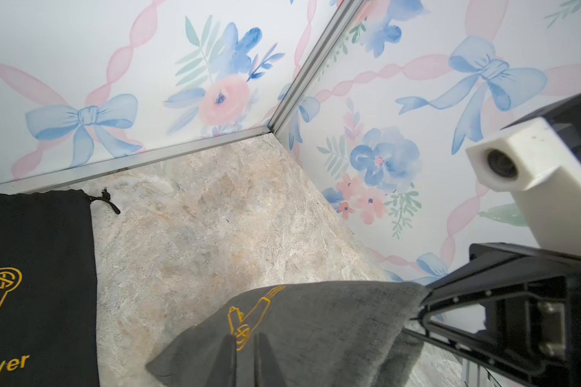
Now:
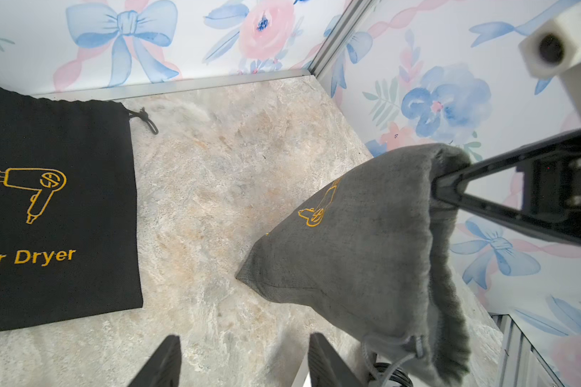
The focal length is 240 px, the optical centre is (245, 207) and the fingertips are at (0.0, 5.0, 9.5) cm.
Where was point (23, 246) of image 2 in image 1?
out of view
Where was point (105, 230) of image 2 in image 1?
[62, 327]
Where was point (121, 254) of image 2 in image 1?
[78, 352]
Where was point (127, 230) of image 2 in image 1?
[85, 324]
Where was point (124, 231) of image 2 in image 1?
[82, 326]
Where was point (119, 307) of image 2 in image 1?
out of view
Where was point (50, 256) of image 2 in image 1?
[0, 368]
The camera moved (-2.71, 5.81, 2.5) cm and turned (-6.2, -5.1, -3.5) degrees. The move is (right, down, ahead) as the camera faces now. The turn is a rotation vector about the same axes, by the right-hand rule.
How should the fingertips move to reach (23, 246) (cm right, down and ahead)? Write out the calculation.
In image 1: out of view, so can't triangulate
Depth by eye ≈ 23.2 cm
Right of the camera ≈ -21.6 cm
Down from the camera ≈ 3.6 cm
Offset = (right, down, depth) - fingertips = (-21.6, 3.6, 23.2) - (0.0, 5.0, 9.5) = (-21.6, -1.4, 13.7) cm
Between the fingers? no
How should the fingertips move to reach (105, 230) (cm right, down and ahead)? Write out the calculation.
In image 1: (62, 327)
Lens distortion: small, but non-square pixels can throw off triangulation
Depth by eye ≈ 26.6 cm
Right of the camera ≈ -15.6 cm
Down from the camera ≈ 2.3 cm
Offset = (right, down, depth) - fingertips = (-15.6, 2.3, 26.6) - (0.0, 5.0, 9.5) = (-15.6, -2.7, 17.1) cm
Between the fingers? no
